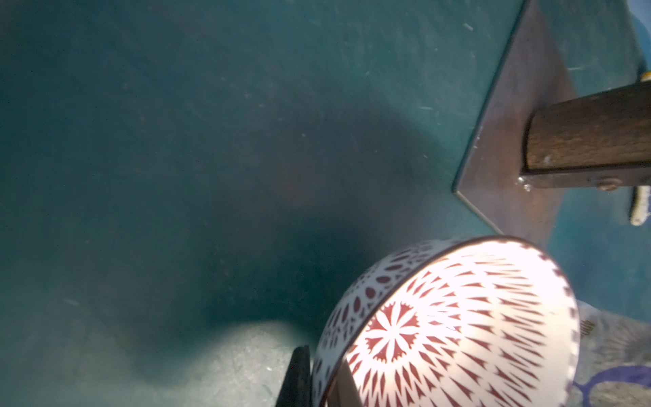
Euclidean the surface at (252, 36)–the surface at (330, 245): 0.09 metres.
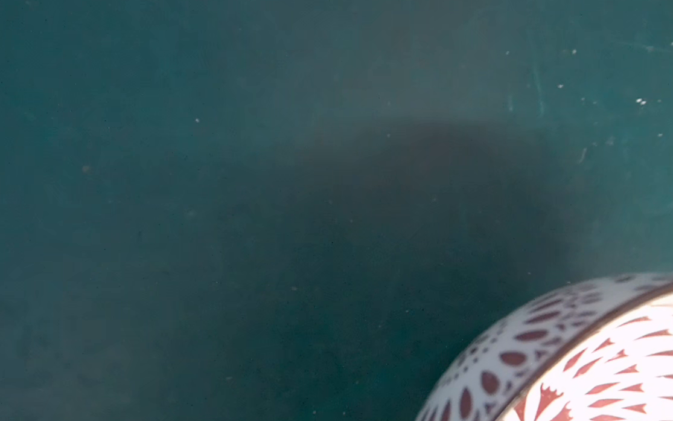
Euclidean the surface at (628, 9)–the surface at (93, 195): 0.17 metres.
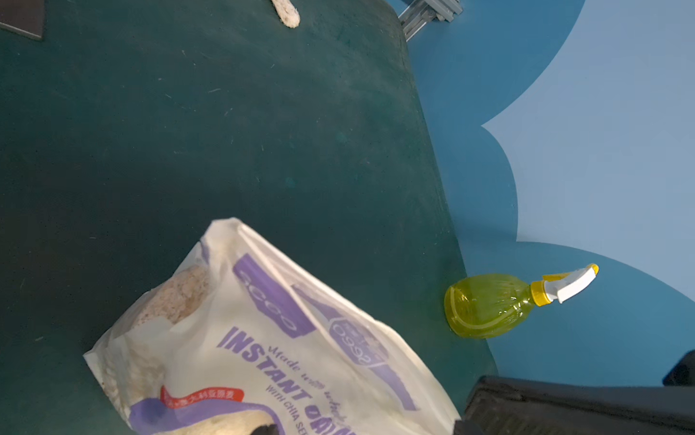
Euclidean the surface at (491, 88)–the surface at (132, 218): 0.54 metres.
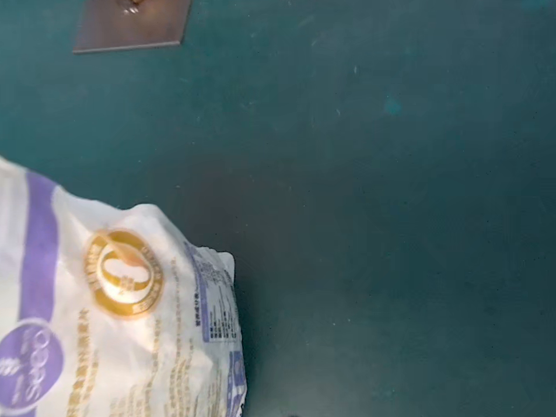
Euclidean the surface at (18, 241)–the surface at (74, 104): 0.33 metres.
